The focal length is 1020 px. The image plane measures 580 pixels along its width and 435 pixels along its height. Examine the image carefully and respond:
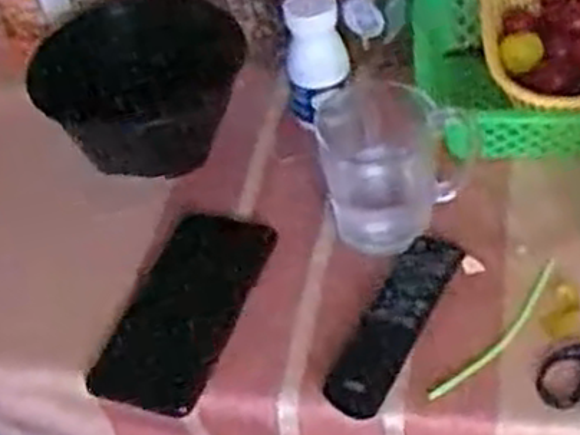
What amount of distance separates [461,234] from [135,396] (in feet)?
0.849

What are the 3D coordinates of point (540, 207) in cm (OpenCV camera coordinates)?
(18.1, -0.7, 73.1)

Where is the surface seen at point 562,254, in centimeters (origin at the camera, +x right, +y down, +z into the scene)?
(18.4, 2.5, 68.5)

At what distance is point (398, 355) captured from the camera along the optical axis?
63.6cm

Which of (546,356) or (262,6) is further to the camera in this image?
(262,6)

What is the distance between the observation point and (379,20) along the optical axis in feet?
2.690

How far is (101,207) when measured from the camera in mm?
754

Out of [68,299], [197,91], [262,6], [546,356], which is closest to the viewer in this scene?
[546,356]

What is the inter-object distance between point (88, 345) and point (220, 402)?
104 millimetres

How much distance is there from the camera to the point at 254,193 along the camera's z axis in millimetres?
760

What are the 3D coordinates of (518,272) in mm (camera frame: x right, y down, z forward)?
(156, 37, 691)

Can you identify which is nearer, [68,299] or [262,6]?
[68,299]

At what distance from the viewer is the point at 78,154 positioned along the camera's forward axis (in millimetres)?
784

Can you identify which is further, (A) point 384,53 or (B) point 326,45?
(A) point 384,53

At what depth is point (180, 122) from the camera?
0.783 metres

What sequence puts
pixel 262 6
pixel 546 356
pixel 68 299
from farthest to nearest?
pixel 262 6
pixel 68 299
pixel 546 356

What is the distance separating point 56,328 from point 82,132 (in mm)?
166

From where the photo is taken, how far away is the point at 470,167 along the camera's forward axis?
0.750 m

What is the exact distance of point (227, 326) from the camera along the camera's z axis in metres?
0.687

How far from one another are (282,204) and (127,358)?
0.538ft

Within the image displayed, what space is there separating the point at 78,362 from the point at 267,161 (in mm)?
208

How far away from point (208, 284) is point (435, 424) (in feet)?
0.618

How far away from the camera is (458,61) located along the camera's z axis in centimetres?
84.2
